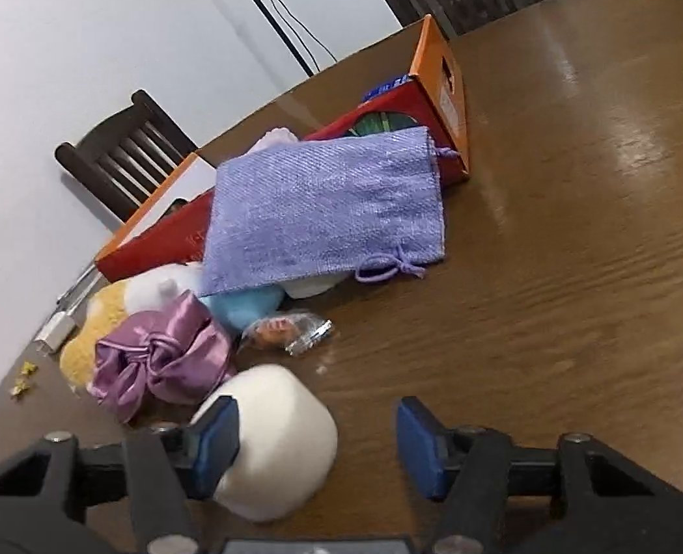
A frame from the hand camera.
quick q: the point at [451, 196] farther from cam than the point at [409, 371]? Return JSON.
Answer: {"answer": true}
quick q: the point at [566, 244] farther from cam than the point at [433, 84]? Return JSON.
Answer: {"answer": false}
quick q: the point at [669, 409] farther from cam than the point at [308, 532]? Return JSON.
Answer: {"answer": false}
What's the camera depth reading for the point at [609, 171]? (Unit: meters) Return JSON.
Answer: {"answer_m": 0.206}
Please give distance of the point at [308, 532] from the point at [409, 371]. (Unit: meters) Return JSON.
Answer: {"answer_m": 0.075}
